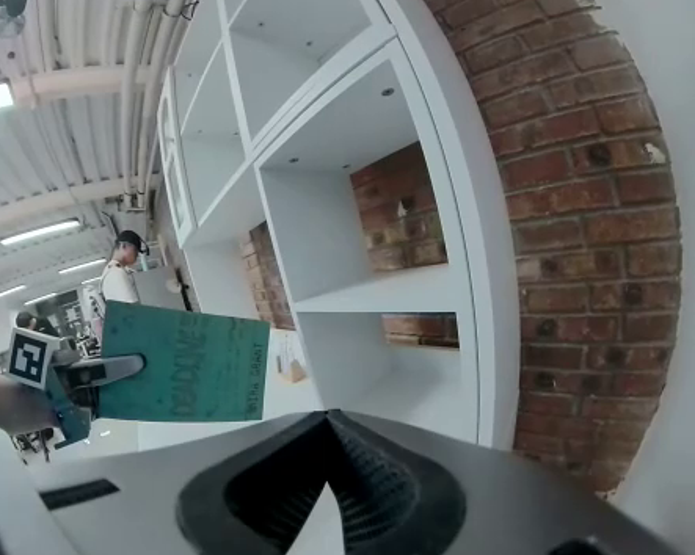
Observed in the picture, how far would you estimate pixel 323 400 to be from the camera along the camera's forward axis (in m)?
0.395

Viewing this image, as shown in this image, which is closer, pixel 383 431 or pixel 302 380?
pixel 383 431

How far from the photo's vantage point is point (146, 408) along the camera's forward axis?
0.237 meters

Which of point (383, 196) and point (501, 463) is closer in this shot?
point (501, 463)

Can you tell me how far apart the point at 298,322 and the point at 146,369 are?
0.240 metres

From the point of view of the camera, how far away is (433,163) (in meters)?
0.184

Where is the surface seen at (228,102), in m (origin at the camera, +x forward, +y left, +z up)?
(0.549, 0.323, 0.505)

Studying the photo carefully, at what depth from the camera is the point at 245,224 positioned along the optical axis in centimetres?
81.5

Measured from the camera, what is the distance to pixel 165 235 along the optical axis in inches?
111.71

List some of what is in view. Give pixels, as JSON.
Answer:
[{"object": "person", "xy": [123, 267]}]

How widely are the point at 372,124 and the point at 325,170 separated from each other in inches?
6.30

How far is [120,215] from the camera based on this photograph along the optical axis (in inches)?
115.76

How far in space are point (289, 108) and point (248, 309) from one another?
0.904 m

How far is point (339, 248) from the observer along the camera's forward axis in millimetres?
460

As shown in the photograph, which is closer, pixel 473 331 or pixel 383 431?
pixel 383 431

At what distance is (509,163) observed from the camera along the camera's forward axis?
373mm

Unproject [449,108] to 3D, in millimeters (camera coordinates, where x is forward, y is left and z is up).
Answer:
(166, -83, 135)

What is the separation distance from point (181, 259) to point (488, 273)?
2.949 meters
